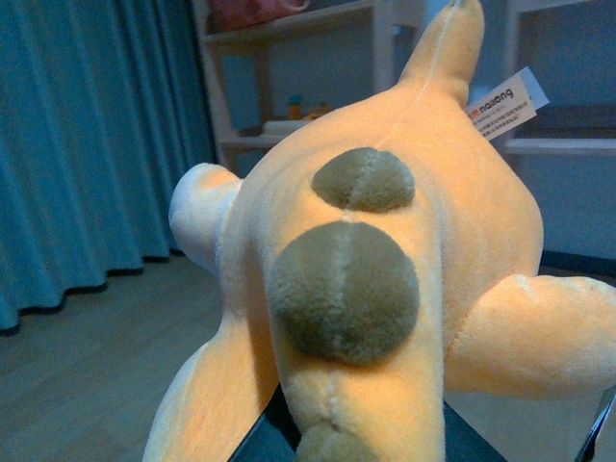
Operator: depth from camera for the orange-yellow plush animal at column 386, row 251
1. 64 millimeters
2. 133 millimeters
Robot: 1
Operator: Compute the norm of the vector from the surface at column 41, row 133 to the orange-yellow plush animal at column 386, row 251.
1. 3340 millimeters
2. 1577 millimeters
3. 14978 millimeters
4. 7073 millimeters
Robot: 2
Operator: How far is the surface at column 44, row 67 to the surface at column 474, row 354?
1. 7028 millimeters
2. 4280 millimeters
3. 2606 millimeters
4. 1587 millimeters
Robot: 4
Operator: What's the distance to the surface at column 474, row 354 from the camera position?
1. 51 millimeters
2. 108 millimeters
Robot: 2
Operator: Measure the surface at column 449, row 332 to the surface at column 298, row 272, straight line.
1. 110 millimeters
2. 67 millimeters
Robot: 2
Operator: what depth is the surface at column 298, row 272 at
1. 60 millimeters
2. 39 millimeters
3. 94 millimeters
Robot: 1
